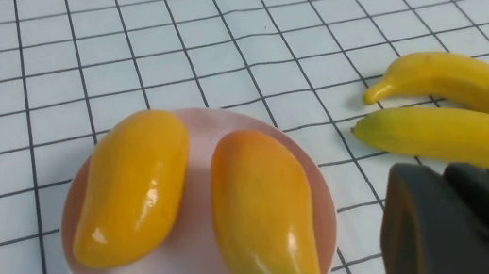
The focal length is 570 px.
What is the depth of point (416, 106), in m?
0.477
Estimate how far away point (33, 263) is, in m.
0.379
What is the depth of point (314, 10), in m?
0.560
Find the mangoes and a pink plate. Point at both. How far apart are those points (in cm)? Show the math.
Mangoes: at (132, 187), depth ≈ 35.4 cm
Pink plate: at (201, 267), depth ≈ 37.6 cm
Offset in the image plane ≈ 7.1 cm
Depth offset = 37.6 - 35.4 = 2.2 cm
Total distance = sqrt(offset in the image plane^2 + depth offset^2) = sqrt(7.1^2 + 2.2^2) = 7.4 cm
